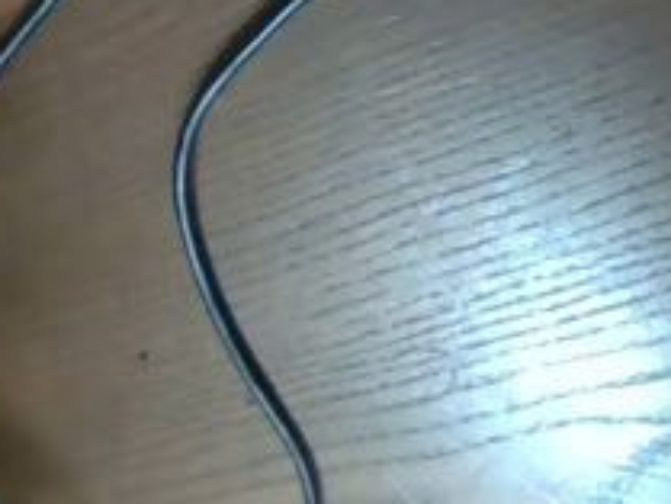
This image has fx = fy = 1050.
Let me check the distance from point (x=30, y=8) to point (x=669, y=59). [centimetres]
16.3
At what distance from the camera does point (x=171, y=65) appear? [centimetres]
27.9
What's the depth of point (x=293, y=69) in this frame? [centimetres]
27.2
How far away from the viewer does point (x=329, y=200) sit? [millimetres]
287
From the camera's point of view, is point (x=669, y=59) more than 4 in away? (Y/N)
Y
